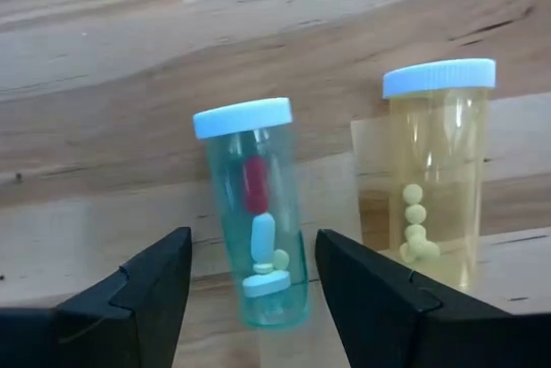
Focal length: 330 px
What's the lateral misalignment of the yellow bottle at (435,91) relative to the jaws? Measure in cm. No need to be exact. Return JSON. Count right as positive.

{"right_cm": 5}

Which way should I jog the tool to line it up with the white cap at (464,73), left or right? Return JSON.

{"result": "right"}

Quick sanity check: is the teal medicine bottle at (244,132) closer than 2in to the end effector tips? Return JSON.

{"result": true}

